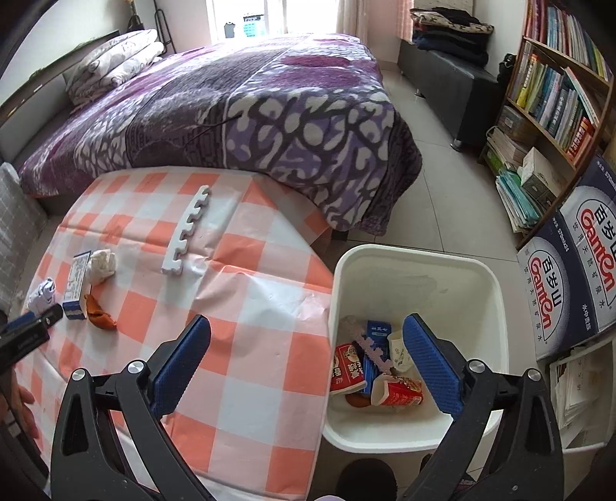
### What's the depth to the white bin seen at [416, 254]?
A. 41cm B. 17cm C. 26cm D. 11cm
C

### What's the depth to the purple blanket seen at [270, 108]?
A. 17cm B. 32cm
B

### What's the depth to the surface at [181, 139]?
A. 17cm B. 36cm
B

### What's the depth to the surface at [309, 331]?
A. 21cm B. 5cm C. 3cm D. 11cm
A

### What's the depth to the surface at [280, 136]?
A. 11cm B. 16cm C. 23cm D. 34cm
D

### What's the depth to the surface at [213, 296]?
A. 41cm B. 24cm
B

